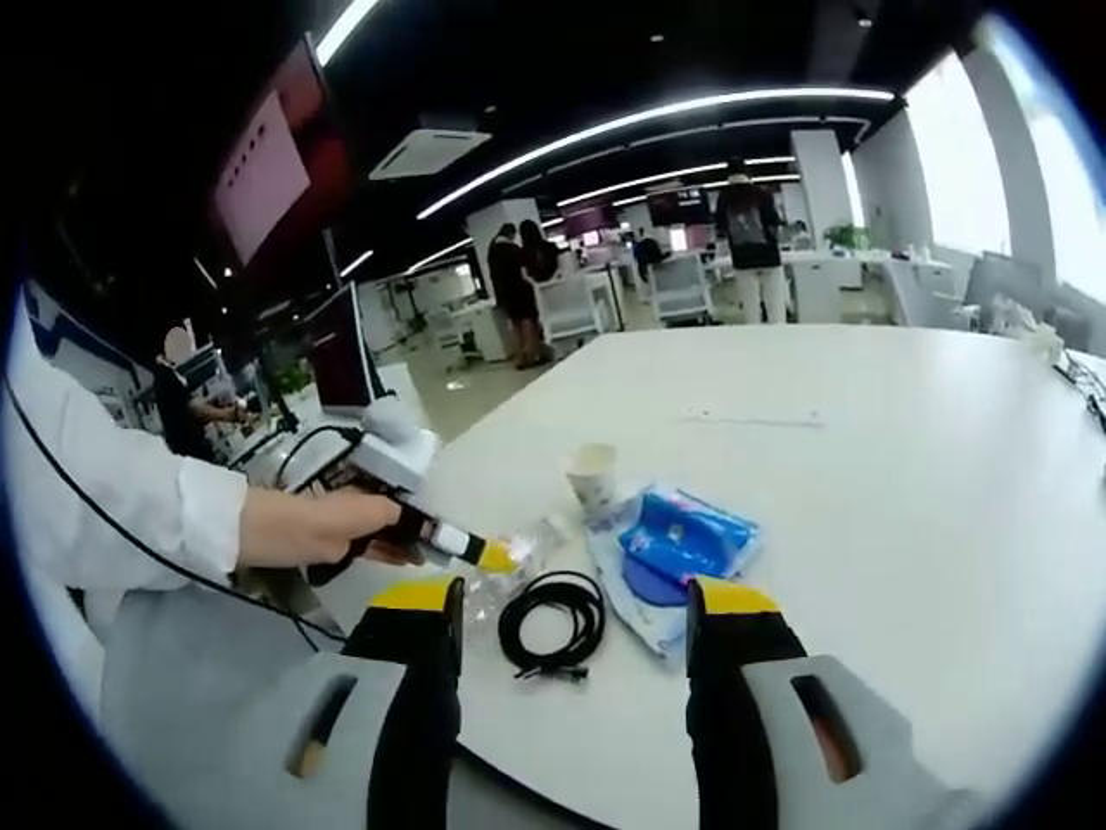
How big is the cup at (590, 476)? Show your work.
True span ≈ 9.1 cm
Edge pixels: (589, 516), (592, 443)
Apparent span = √((592 − 589)² + (516 − 443)²) = 73 px
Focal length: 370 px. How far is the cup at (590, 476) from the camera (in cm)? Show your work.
Depth = focal length × true span ÷ apparent span = 370 × 9.1 ÷ 73 = 46.1 cm
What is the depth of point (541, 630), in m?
0.32
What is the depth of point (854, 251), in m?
2.26
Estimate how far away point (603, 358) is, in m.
1.06
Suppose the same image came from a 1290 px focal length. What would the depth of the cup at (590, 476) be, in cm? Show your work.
Depth = focal length × true span ÷ apparent span = 1290 × 9.1 ÷ 73 = 160.8 cm
